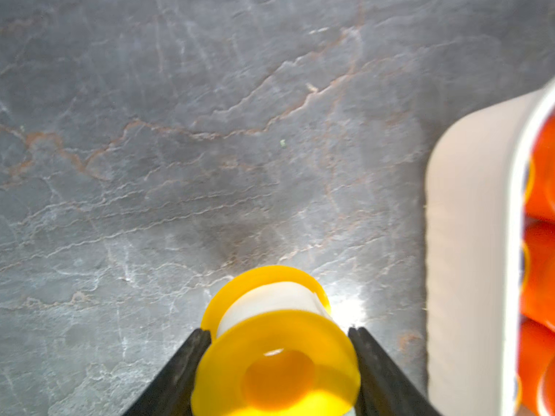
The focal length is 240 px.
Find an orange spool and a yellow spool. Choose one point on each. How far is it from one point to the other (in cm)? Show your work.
Orange spool: at (543, 344), depth ~ 17.4 cm
Yellow spool: at (284, 357), depth ~ 8.1 cm
Gap across the image ~ 19.3 cm
Depth gap = 17.4 - 8.1 = 9.3 cm
Straight-line distance = sqrt(gap across the image**2 + depth gap**2) = sqrt(19.3**2 + 9.3**2) = 21.4 cm
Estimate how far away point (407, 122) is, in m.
0.158
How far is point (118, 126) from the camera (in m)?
0.131
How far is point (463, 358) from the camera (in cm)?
13.8
